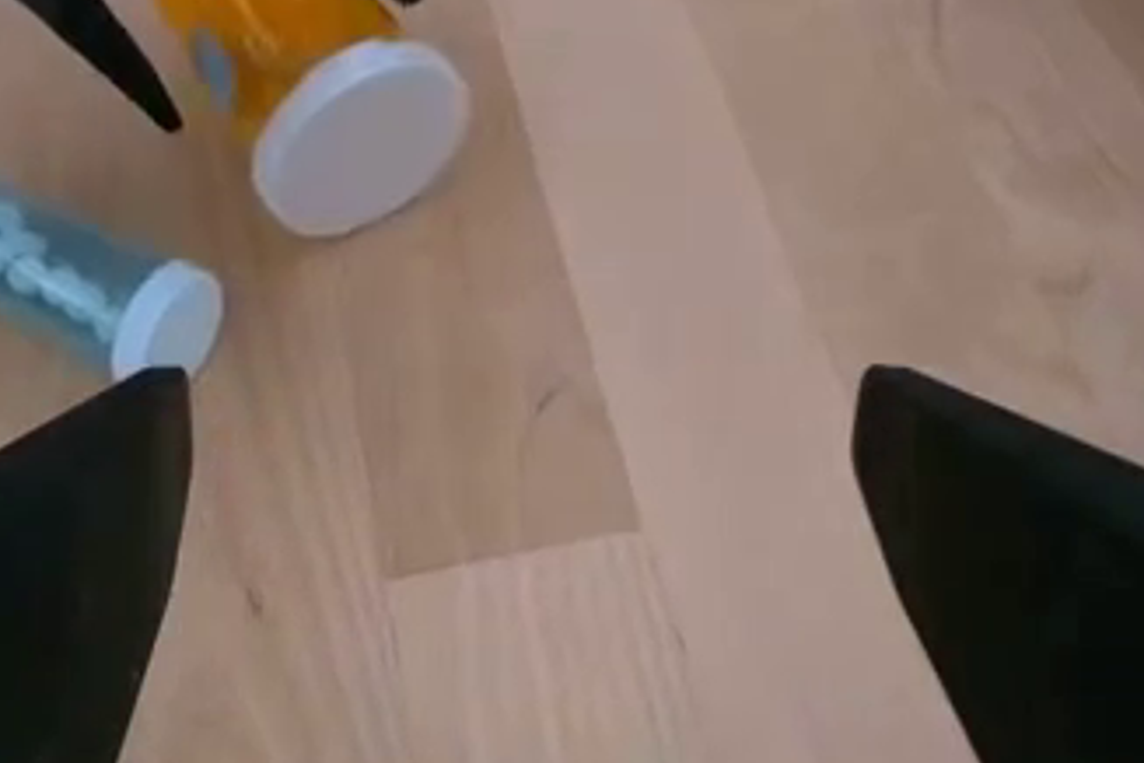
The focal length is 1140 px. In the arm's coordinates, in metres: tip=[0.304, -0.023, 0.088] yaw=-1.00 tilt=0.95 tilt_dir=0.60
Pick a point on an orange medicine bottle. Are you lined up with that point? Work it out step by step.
Orange medicine bottle: at (341, 92)
Spot straight below the gripper: (493, 657)
Gap right in the picture ≈ -0.026 m
Gap up in the picture ≈ 0.088 m
Picture right, in the arm's axes = (cos(yaw), sin(yaw)) = (cos(-1.00), sin(-1.00)) = (0.540, -0.841)
Picture up, in the arm's axes = (-sin(yaw), cos(yaw)) = (0.841, 0.540)
Move = gap right · picture right + gap up · picture up = -0.026 · (0.540, -0.841) + 0.088 · (0.841, 0.540) = (0.060, 0.069) m
New position = tip + move = (0.304, -0.023) + (0.060, 0.069) = (0.364, 0.046) m
Length of the move = √(0.060² + 0.069²) = 0.091 m
Lined up (within 0.02 m)? 0.091 ≥ 0.02, so no
